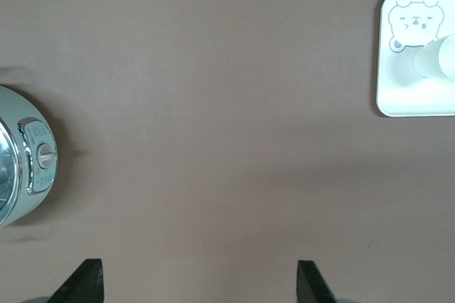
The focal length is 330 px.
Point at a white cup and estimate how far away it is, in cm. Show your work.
Location: (452, 56)
Endpoints: (449, 35), (449, 77)
Apparent span = 77 − 35 = 42 px
Real span ≈ 6.6 cm
Depth = focal length × real span / apparent span = 330 × 6.6 / 42 = 51.9 cm
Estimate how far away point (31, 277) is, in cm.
64.6
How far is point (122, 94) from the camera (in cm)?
59.7
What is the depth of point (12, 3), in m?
0.566
